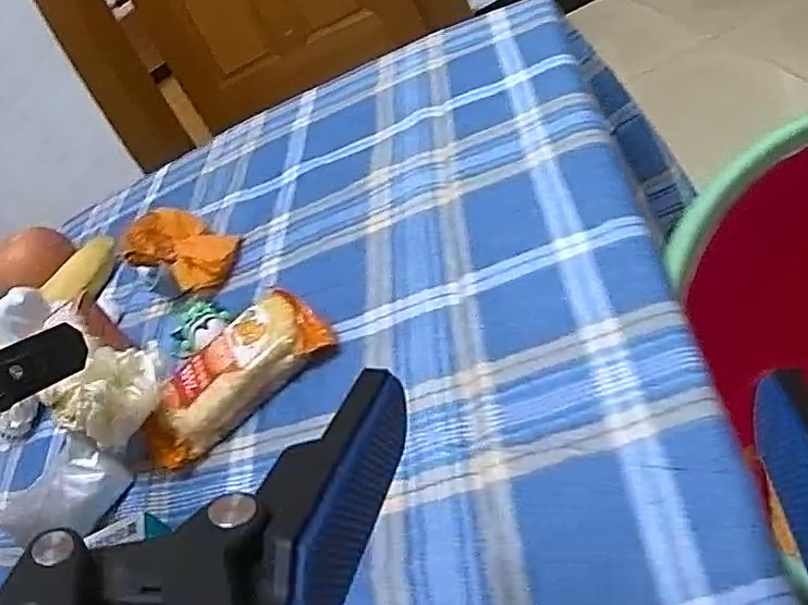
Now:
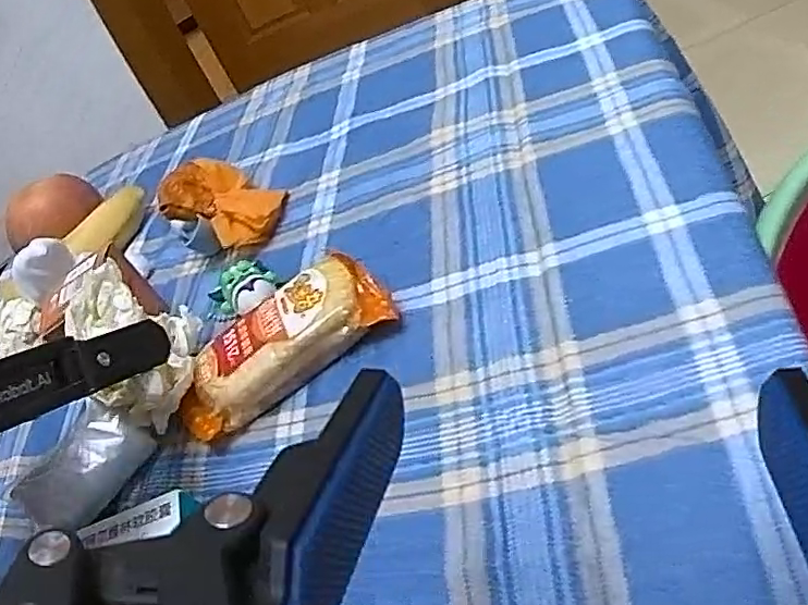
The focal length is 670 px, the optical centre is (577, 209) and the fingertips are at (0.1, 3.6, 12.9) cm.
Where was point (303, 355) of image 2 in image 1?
[254, 383]
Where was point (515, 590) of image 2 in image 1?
[431, 589]
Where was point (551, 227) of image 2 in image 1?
[471, 258]
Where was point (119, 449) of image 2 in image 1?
[104, 481]
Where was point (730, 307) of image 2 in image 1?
[627, 325]
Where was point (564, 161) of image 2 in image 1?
[486, 195]
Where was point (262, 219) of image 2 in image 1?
[219, 262]
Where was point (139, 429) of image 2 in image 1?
[118, 463]
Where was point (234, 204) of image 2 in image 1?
[193, 249]
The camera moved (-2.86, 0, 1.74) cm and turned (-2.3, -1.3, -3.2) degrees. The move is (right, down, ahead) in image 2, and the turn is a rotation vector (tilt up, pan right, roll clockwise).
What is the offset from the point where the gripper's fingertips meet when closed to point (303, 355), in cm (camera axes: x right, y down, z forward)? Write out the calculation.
Same point in image 1: (254, 383)
Lens distortion: too large to triangulate
Estimated depth ≈ 22.8 cm
Right of the camera ≈ -10.1 cm
Down from the camera ≈ 5.4 cm
Offset = (right, down, depth) - fingertips = (-10.1, 5.4, 22.8) - (0.1, 3.6, 12.9) = (-10.2, 1.8, 9.9) cm
Would closing now pinch that exact spot? no
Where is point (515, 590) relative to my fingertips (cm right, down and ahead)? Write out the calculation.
Same point in image 1: (431, 589)
Lens distortion: too large to triangulate
Estimated depth ≈ 15.9 cm
Right of the camera ≈ -1.7 cm
Down from the camera ≈ 10.3 cm
Offset = (right, down, depth) - fingertips = (-1.7, 10.3, 15.9) - (0.1, 3.6, 12.9) = (-1.8, 6.7, 3.0) cm
Would closing now pinch that exact spot? no
